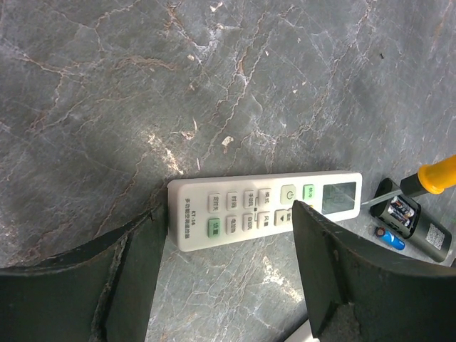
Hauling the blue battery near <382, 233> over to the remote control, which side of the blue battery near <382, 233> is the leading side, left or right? left
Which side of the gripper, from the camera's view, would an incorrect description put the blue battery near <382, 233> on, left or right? left
